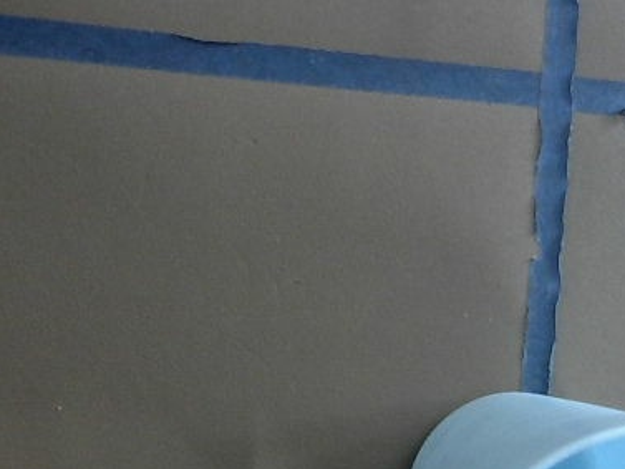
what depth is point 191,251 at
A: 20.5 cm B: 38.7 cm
A
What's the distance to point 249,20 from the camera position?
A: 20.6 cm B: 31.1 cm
A
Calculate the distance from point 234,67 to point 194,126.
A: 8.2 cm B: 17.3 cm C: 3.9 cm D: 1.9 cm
D
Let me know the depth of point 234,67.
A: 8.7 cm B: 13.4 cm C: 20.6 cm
C
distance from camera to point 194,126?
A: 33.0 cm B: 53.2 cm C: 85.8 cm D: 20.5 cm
D
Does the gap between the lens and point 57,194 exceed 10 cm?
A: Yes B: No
A
